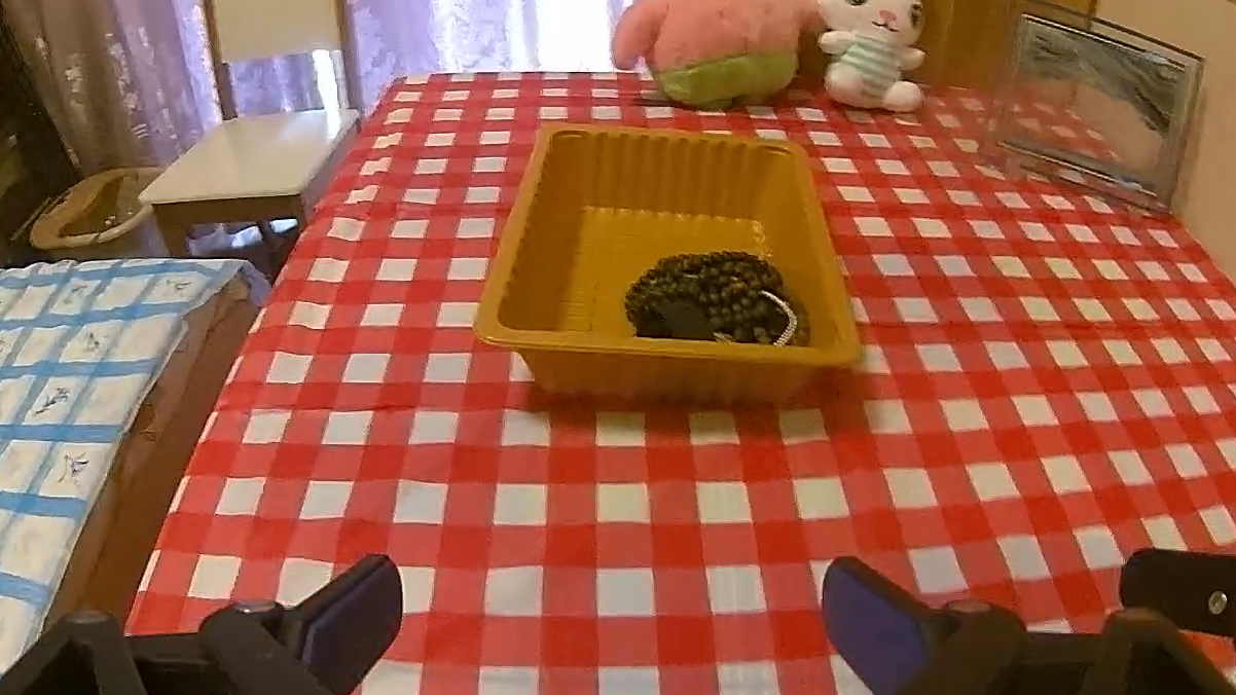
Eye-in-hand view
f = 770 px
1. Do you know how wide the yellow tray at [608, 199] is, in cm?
approximately 21.6 centimeters
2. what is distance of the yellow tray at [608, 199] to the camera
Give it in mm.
approximately 626 millimeters
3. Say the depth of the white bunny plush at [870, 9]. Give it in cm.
approximately 71.2 centimeters
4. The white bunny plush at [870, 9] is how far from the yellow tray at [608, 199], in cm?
approximately 37.6 centimeters
